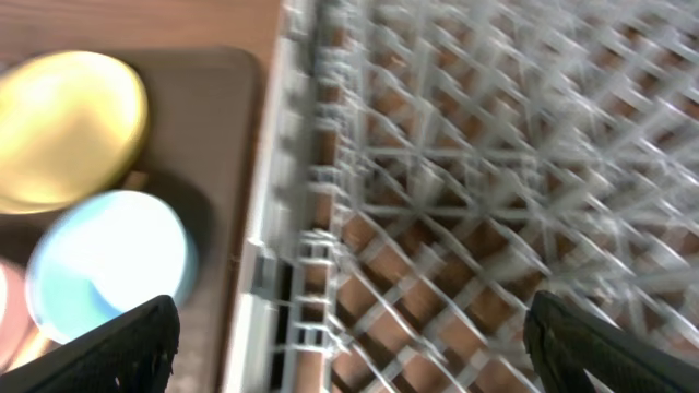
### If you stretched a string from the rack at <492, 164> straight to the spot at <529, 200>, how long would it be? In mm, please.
44 mm

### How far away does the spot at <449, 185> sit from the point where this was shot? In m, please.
0.310 m

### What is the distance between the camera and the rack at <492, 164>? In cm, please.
31.6 cm

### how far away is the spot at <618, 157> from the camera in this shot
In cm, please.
30.6 cm

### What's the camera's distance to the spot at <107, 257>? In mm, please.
311 mm

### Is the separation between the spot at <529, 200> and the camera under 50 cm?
Yes

